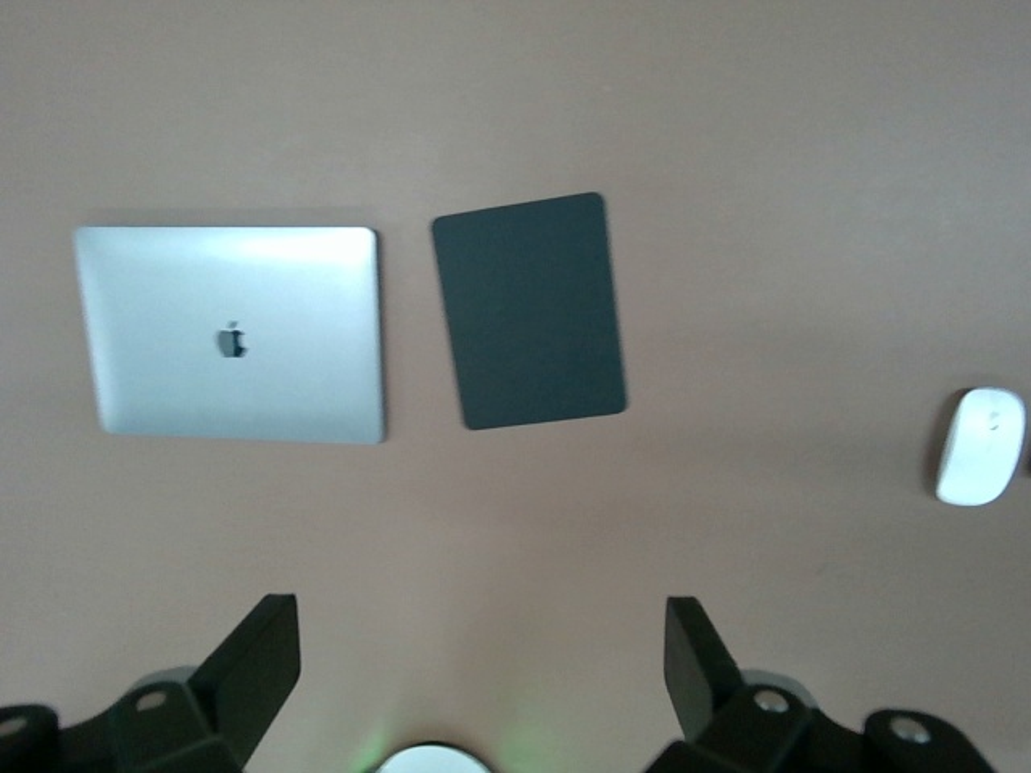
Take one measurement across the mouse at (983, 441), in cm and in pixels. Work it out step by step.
Real span ≈ 11.7 cm
Edge pixels: (958, 506), (1005, 388)
Apparent span = sqrt((1005 - 958)^2 + (506 - 388)^2) = 127 px
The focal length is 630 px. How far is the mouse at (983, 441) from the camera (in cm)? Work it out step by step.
Distance from the camera = focal length * real span / apparent span = 630 * 11.7 / 127 = 58.0 cm
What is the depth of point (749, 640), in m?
0.65
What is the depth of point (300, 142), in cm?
58.0
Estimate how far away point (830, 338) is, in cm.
57.7
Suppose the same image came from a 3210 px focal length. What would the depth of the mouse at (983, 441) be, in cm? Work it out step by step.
Distance from the camera = focal length * real span / apparent span = 3210 * 11.7 / 127 = 295.7 cm
